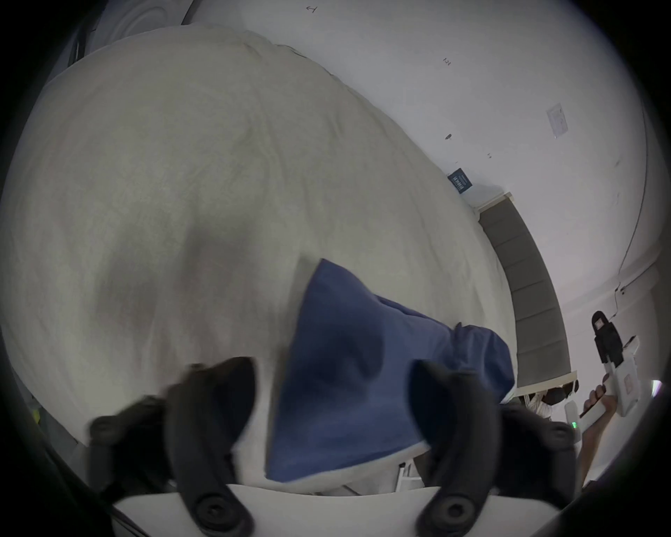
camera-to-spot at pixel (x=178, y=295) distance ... 9.5 cm
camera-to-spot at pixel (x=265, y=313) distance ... 12.7 cm
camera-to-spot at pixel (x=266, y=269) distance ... 14.0 cm
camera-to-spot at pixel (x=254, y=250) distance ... 13.9 cm
